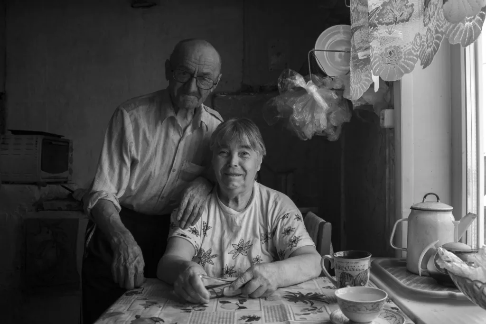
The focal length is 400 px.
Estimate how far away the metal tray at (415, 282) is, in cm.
127.2
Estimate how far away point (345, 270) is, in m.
1.12
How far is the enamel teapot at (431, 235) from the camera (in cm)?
133.7
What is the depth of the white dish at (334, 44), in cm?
206.2
